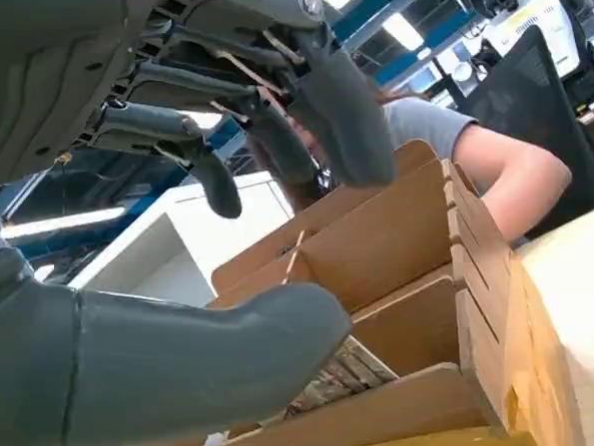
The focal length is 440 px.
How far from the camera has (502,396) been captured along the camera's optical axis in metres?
0.110

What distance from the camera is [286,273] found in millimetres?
251

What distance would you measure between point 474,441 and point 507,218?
1.553ft

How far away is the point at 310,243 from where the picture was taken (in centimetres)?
26.2

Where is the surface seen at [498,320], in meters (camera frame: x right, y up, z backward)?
(0.065, -0.031, -0.140)

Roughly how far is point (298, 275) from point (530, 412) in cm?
15.4

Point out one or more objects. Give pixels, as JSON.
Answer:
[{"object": "box", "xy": [390, 250]}, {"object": "cards", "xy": [340, 368]}]

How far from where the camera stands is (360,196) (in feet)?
0.855

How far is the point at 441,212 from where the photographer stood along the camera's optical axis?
0.232 metres

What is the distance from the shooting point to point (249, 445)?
0.148m

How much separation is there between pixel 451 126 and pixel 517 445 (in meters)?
0.572

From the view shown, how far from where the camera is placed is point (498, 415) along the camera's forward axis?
10.2 centimetres

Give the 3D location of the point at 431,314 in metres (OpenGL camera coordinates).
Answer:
(0.045, -0.030, -0.144)

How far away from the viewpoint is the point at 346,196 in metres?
0.266
